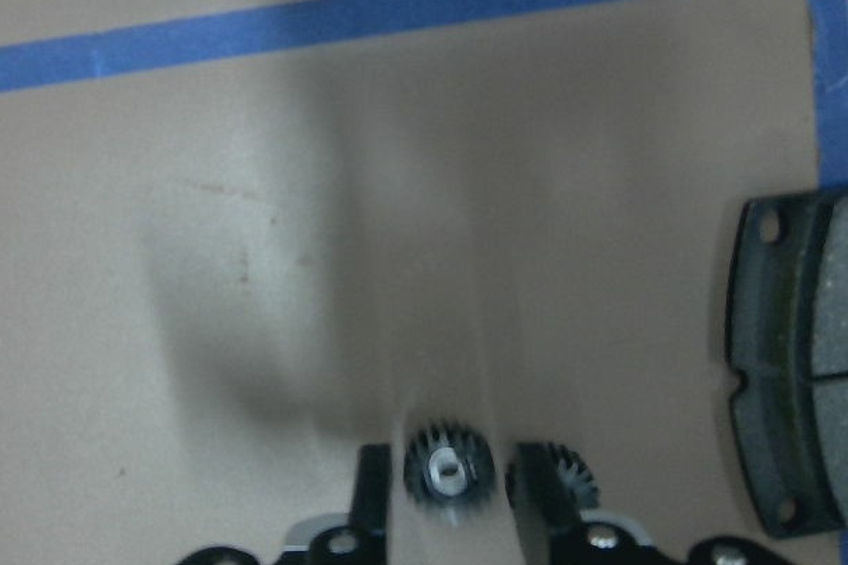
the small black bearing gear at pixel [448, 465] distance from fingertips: 0.005 m
